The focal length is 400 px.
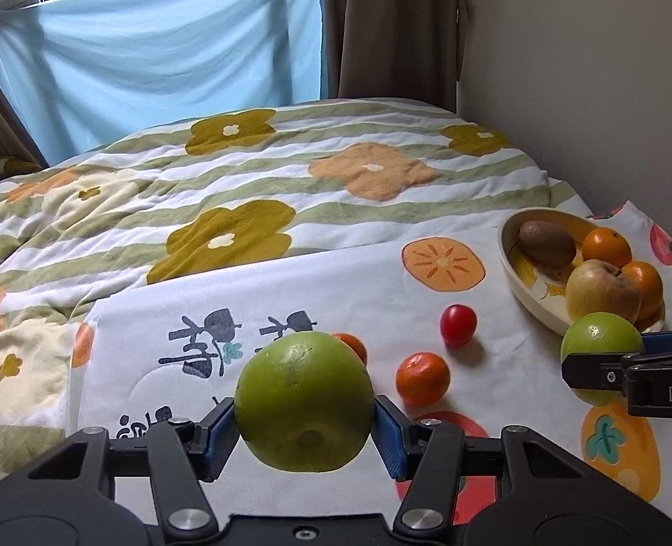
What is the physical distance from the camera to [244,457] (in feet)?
0.761

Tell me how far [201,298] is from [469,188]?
713 mm

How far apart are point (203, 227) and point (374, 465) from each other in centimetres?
62.3

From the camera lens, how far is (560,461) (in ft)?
0.253

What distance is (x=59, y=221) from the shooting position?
30.50 inches

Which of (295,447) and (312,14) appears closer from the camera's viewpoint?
(295,447)

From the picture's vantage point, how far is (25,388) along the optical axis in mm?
446

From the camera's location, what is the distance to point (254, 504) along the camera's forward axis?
0.208 metres

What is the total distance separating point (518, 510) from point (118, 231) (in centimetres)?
86.8

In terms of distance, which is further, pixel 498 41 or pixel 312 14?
pixel 312 14

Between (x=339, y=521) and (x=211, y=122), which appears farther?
(x=211, y=122)

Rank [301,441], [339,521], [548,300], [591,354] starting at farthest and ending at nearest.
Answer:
[548,300], [591,354], [301,441], [339,521]

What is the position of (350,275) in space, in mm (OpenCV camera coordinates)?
(13, 2, 367)

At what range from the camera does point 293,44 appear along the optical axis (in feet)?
4.533

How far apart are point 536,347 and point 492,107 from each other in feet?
4.157

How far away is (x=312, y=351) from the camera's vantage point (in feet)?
0.408

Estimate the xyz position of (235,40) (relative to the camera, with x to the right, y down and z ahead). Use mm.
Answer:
(-360, -905, 1291)

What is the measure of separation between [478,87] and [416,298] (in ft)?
4.317

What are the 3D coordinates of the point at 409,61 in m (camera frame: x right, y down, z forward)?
(0.304, -0.849, 1.394)

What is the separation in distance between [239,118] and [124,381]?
40.87 inches

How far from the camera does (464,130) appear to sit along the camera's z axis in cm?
112.0

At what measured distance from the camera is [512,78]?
1138 millimetres

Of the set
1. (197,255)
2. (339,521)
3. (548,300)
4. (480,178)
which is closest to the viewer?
(339,521)
